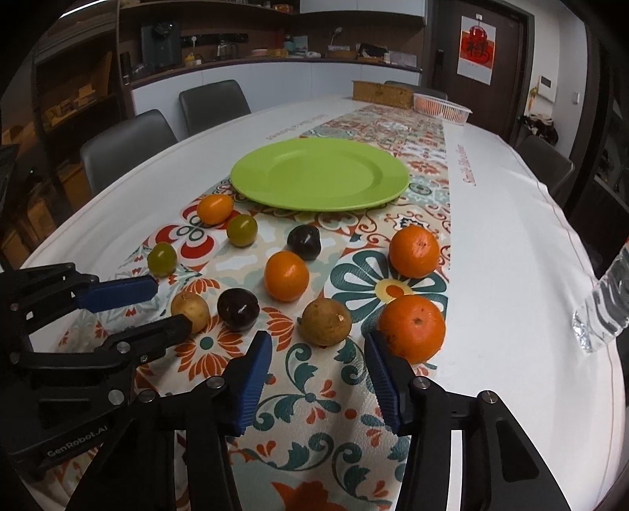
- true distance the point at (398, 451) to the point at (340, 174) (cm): 28.8
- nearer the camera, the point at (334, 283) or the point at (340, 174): point at (334, 283)
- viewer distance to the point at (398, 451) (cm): 9.7
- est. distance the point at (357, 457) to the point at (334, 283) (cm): 11.8
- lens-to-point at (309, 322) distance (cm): 13.2
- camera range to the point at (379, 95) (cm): 79.9
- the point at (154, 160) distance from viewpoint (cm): 39.3
